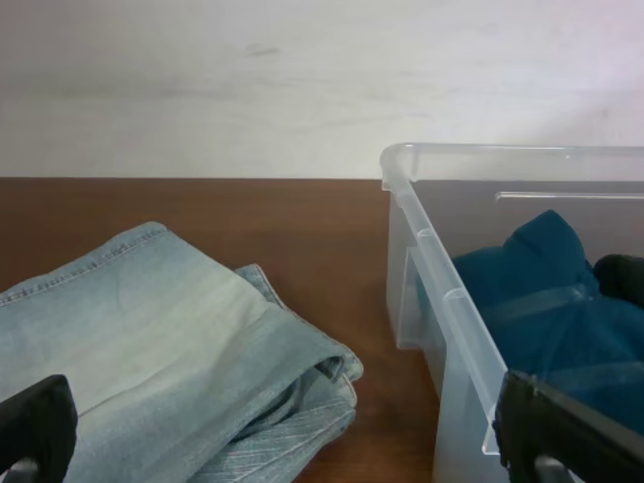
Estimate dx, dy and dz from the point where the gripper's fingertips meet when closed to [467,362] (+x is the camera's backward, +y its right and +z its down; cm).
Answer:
(-7.2, 6.2, 1.2)

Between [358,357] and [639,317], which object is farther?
[358,357]

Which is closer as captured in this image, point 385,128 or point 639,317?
point 639,317

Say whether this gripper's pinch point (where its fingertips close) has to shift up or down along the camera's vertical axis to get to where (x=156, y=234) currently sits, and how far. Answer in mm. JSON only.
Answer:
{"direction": "up", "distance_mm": 40}

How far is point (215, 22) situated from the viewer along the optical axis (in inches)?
20.12

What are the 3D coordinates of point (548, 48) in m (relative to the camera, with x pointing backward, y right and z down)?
(-0.555, 0.278, -0.238)

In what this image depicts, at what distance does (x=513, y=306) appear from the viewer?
28.0 cm

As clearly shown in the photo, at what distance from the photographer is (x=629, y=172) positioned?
365 mm

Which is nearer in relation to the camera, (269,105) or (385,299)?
(385,299)

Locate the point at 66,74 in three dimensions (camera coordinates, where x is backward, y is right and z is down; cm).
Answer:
(-52.5, -32.3, -21.1)

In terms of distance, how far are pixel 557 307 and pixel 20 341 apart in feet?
1.129

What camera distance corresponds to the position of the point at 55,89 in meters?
0.533

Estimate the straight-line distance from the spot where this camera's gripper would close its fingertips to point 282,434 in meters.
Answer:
0.141

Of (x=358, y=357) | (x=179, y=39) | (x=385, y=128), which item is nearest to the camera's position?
(x=358, y=357)

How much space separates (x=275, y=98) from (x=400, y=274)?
33.6 centimetres

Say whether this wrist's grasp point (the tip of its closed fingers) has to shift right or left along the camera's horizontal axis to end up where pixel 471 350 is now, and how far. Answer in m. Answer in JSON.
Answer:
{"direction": "right", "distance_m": 0.063}

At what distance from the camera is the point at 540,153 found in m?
0.353

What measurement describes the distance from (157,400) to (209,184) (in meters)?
0.383

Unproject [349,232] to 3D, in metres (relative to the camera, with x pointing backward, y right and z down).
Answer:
(-0.490, 0.030, -0.010)

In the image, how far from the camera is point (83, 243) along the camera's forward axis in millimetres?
447

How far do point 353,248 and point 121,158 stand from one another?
355 mm

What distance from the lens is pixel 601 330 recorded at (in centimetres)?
25.1

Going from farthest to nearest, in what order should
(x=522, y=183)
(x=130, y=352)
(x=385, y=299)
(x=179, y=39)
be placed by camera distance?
(x=179, y=39) → (x=385, y=299) → (x=522, y=183) → (x=130, y=352)

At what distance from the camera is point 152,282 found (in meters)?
0.330

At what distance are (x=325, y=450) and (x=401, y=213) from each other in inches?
6.14

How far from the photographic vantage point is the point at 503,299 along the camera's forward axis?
287 millimetres

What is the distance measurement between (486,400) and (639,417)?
11.4 cm
